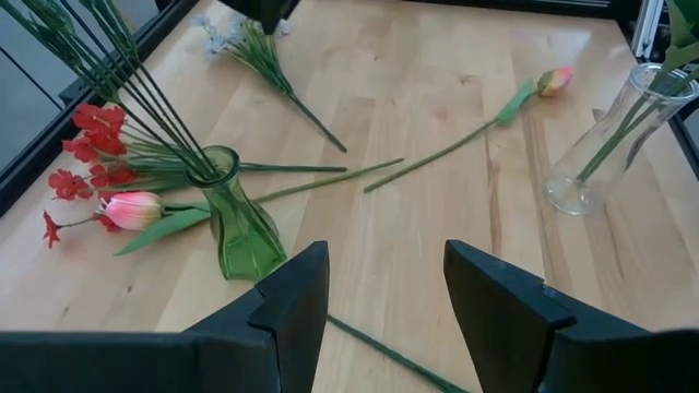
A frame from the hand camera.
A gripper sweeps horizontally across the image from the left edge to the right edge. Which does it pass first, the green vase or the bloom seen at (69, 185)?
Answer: the bloom
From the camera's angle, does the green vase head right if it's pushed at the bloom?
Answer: no
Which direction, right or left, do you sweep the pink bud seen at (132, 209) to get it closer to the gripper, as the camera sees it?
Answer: right
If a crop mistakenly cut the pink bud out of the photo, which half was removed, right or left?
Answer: left
